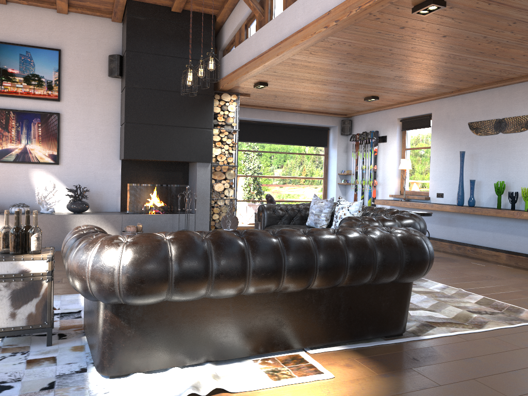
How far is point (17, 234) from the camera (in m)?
2.958
